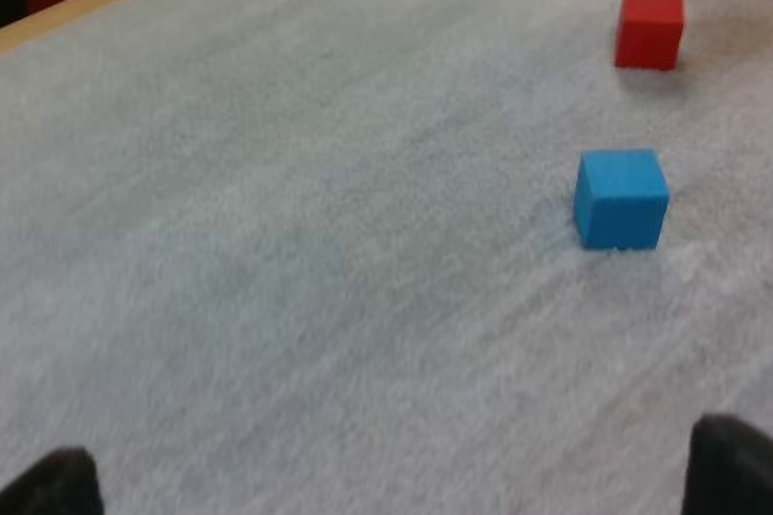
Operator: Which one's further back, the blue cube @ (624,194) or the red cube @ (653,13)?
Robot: red cube
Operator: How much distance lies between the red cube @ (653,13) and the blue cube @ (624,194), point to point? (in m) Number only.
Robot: 0.193
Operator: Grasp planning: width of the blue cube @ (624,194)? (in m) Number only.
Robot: 0.049
